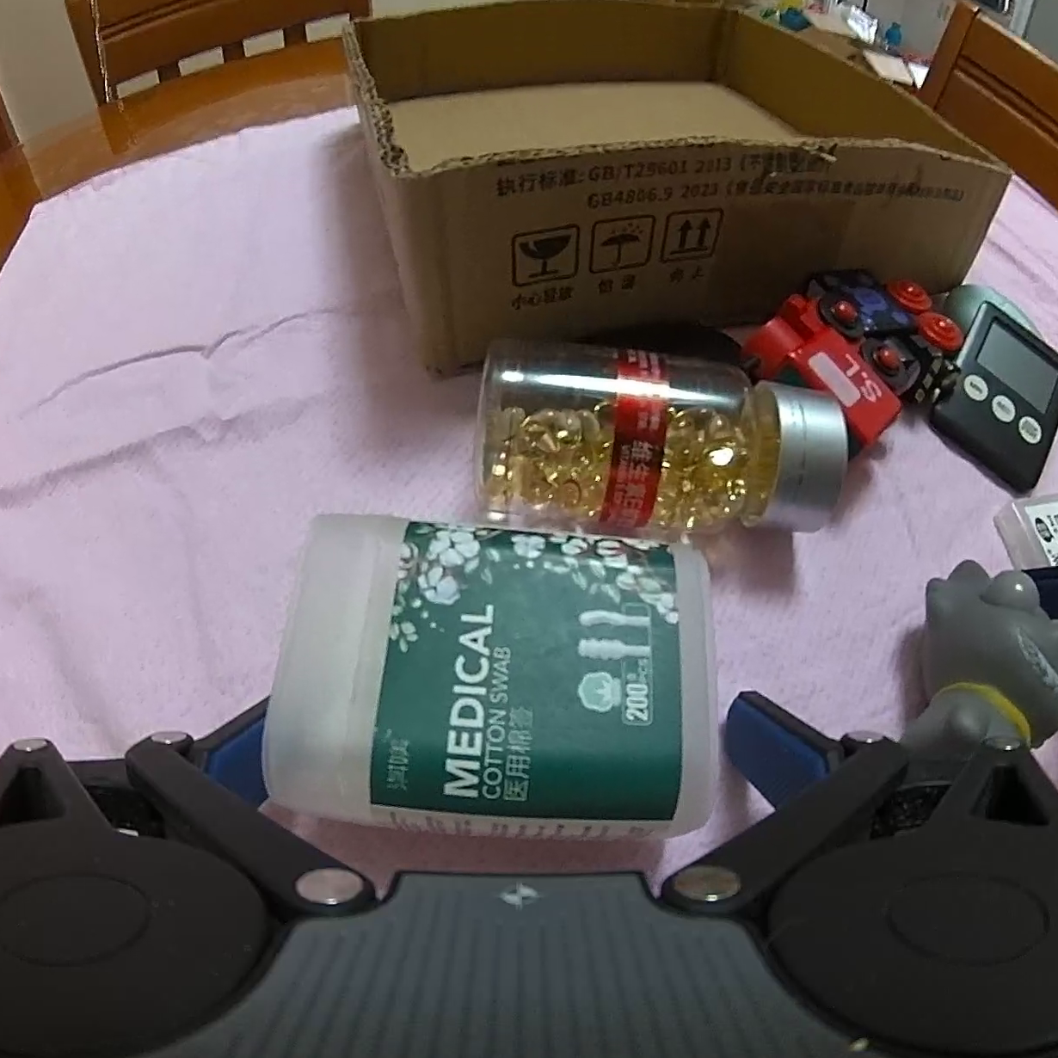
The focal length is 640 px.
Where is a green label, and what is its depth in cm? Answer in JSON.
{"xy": [527, 695], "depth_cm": 11.0}
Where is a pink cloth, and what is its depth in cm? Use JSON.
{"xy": [188, 369], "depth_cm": 20.7}
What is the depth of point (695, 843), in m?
0.13
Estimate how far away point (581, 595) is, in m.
0.12
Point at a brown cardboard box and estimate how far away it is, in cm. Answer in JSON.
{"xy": [580, 167], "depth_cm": 14.6}
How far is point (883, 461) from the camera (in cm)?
18.9
